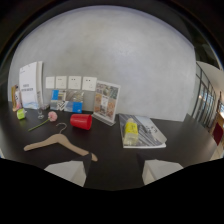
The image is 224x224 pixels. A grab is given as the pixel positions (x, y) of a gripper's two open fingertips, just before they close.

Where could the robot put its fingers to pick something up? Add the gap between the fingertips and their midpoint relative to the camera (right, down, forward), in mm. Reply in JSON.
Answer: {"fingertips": [[47, 116], [59, 118]], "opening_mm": 89, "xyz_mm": [-341, 28, 419]}

